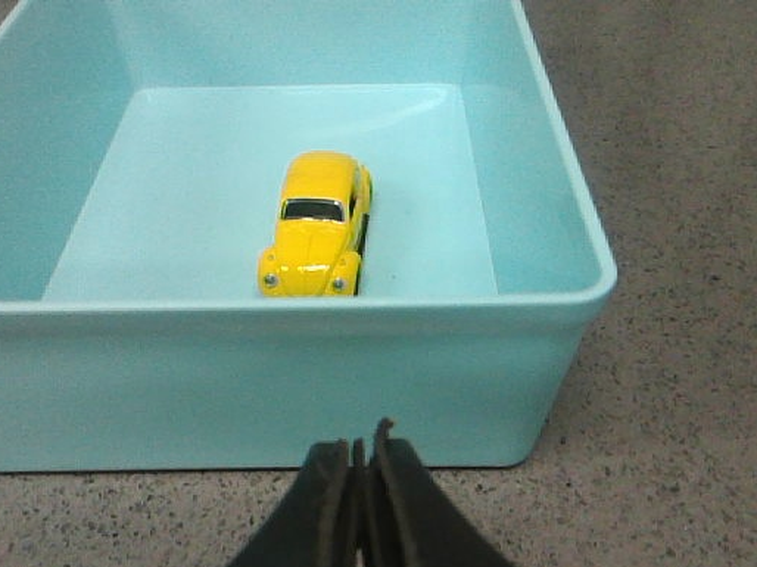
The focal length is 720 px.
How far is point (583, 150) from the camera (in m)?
0.43
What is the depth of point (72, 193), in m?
0.38
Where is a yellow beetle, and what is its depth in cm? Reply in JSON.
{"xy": [314, 256], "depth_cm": 32.3}
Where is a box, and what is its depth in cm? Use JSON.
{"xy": [81, 199], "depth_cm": 38.9}
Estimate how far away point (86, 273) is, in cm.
35.7
